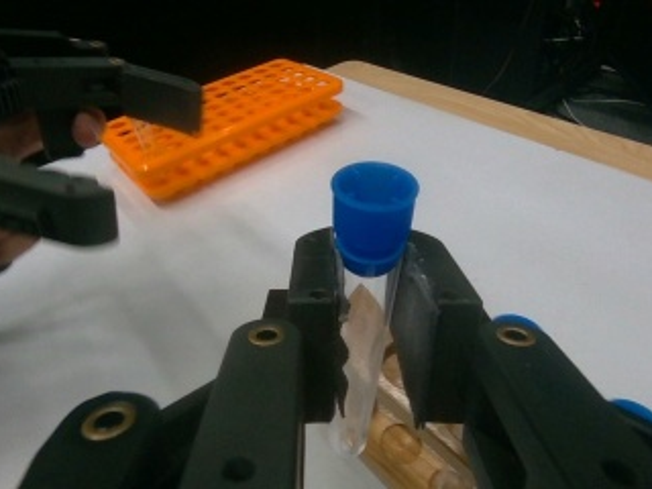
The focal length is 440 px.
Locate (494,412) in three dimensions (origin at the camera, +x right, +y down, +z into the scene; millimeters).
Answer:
(26, 26, 68)

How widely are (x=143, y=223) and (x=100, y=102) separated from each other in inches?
8.28

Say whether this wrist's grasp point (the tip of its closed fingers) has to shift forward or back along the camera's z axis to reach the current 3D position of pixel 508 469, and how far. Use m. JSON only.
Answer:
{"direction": "back", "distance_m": 0.048}

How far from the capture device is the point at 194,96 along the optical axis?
8.15 inches

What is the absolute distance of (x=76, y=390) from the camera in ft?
0.90

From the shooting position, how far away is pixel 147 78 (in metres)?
0.20

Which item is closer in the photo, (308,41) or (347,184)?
(347,184)

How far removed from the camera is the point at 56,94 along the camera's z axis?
193mm

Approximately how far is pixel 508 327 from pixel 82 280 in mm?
358

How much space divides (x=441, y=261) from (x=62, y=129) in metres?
0.20

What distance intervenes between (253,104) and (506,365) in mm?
439

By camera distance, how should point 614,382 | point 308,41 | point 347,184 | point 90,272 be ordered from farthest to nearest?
point 308,41 → point 90,272 → point 614,382 → point 347,184

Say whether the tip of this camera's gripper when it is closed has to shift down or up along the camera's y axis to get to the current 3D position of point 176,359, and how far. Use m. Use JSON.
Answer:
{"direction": "down", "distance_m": 0.068}

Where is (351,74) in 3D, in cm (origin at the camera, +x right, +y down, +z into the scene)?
(3.8, -25.6, 66.6)

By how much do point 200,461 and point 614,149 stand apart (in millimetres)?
520

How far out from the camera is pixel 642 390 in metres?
0.24

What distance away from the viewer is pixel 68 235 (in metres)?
0.14

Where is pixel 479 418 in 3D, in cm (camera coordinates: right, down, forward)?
(2.5, 2.8, 7.2)

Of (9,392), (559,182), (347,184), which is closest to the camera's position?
(347,184)

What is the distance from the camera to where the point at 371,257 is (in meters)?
0.07

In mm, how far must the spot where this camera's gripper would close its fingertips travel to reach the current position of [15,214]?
108

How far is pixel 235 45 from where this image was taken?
1257 millimetres

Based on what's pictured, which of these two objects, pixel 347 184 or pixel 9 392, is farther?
pixel 9 392

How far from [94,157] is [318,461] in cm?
43.7

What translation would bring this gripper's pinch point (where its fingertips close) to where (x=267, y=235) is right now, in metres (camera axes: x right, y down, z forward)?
(-0.056, -0.014, 0.258)

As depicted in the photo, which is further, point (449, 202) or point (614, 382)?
point (449, 202)

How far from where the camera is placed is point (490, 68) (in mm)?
1516
